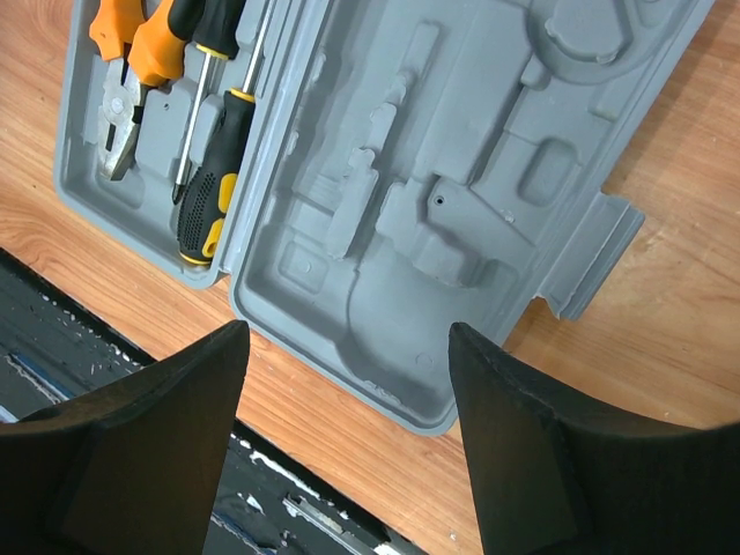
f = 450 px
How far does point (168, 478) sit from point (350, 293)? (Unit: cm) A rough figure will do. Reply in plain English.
They're about 13 centimetres apart.
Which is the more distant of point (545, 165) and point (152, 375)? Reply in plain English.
Probably point (545, 165).
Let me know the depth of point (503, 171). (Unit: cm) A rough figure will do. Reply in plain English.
The depth is 17 centimetres.
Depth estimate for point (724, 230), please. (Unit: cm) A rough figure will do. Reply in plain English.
Around 16 centimetres.
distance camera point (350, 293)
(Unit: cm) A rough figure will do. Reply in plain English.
21 centimetres or so.
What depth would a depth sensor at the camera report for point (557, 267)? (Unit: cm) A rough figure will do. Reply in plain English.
Roughly 15 centimetres.
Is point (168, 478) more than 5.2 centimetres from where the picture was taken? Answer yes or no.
Yes
